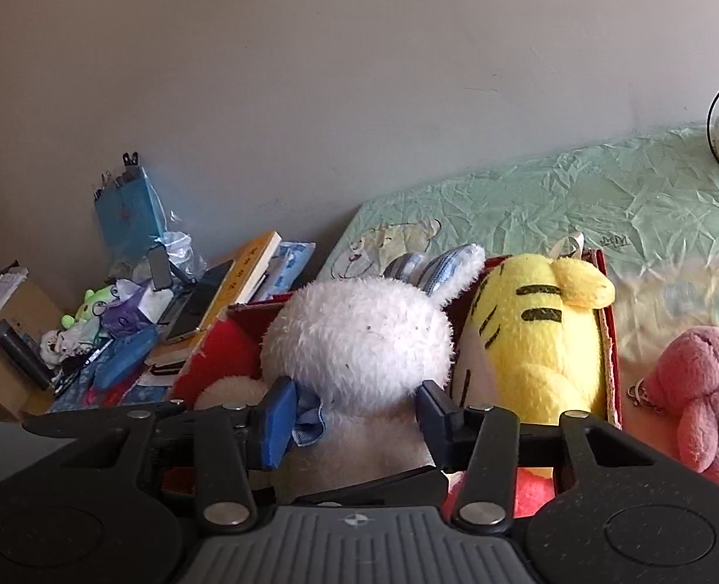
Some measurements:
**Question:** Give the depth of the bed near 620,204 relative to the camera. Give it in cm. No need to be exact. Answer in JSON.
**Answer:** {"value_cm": 43}

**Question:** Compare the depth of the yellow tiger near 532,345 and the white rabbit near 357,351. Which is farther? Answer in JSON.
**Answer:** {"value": "yellow tiger"}

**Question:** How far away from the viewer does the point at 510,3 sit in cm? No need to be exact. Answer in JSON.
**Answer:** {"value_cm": 46}

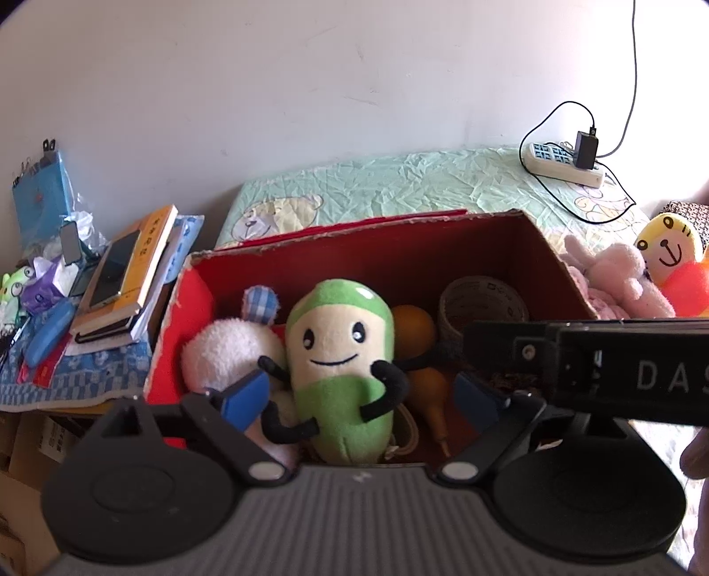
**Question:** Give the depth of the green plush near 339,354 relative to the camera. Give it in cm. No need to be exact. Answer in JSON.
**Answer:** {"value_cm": 20}

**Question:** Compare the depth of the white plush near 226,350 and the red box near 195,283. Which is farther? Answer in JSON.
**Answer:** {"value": "red box"}

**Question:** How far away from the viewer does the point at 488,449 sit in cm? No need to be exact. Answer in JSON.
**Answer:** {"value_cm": 7}

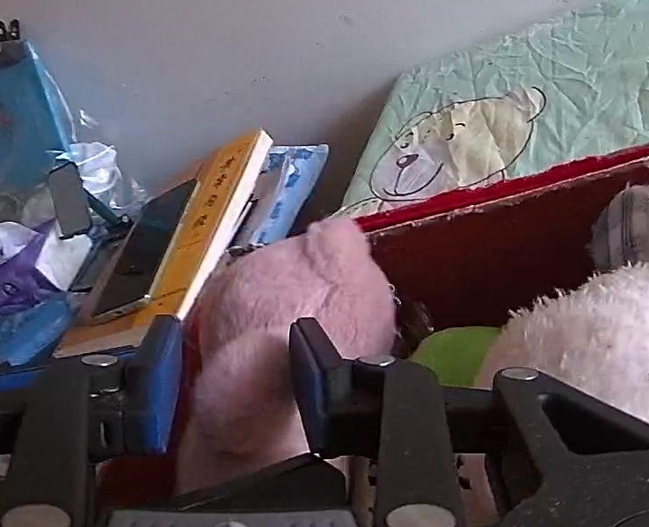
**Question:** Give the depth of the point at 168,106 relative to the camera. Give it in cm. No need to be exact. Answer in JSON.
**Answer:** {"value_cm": 80}

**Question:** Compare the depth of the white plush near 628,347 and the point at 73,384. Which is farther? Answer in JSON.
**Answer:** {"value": "white plush near 628,347"}

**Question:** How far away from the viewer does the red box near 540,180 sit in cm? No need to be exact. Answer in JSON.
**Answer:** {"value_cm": 22}

